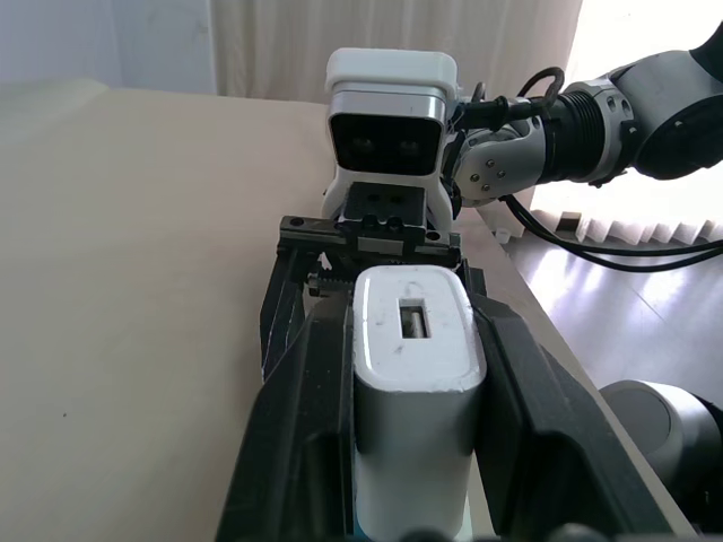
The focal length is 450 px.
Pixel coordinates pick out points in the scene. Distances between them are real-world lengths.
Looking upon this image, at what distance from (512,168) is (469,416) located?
238 mm

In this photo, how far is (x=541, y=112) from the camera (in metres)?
0.27

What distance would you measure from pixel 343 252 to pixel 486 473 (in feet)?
0.43

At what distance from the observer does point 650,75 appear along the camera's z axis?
10.89 inches

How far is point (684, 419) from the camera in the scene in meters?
0.32

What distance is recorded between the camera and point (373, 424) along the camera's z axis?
0.246 feet

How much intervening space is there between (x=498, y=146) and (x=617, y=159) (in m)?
0.08

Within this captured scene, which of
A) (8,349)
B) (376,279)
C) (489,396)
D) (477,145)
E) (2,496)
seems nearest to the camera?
(489,396)

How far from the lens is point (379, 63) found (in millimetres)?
156

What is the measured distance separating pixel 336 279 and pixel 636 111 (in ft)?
0.73

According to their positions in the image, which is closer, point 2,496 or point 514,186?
point 2,496

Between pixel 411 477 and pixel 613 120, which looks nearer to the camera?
pixel 411 477

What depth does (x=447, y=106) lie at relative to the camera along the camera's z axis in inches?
6.43

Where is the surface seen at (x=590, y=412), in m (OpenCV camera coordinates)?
(0.032, 0.020, 0.062)

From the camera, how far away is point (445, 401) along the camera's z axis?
2.77 inches

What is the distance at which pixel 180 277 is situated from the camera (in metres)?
0.26

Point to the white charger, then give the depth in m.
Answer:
(411, 383), 0.071 m

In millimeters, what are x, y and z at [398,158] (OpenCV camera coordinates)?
(14, -44, 179)
